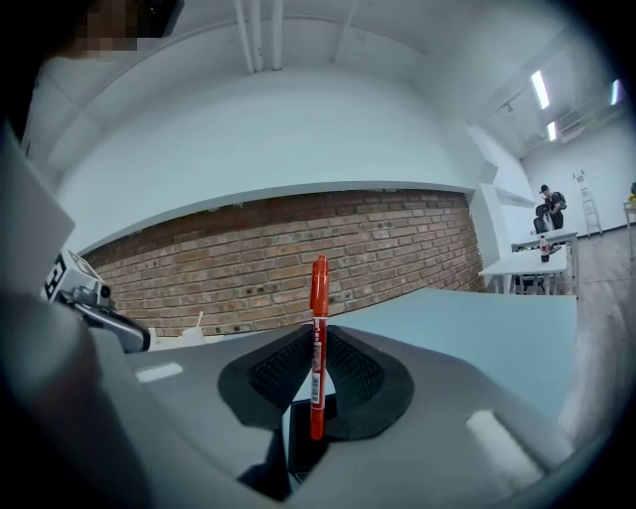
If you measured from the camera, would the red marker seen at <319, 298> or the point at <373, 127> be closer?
The red marker seen at <319, 298>
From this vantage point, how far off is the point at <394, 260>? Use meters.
0.832 m
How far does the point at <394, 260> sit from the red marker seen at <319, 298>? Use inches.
33.3 in
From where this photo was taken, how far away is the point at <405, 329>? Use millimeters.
434 mm
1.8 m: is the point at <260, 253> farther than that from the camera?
No
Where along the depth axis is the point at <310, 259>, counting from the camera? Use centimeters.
76.9 cm
